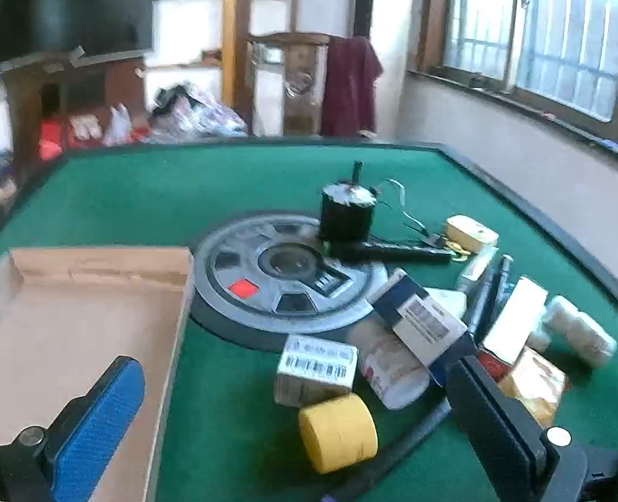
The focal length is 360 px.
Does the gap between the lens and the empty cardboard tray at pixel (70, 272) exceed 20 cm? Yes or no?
yes
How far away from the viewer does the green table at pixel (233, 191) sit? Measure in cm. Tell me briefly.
The green table at pixel (233, 191) appears at a camera distance of 50.4 cm.
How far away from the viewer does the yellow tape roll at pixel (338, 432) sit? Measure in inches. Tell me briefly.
The distance between the lens and the yellow tape roll at pixel (338, 432) is 6.9 in.
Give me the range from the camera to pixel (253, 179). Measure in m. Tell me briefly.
The distance from the camera to pixel (253, 179) is 0.545 m.
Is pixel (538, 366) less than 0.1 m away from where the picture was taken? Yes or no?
no
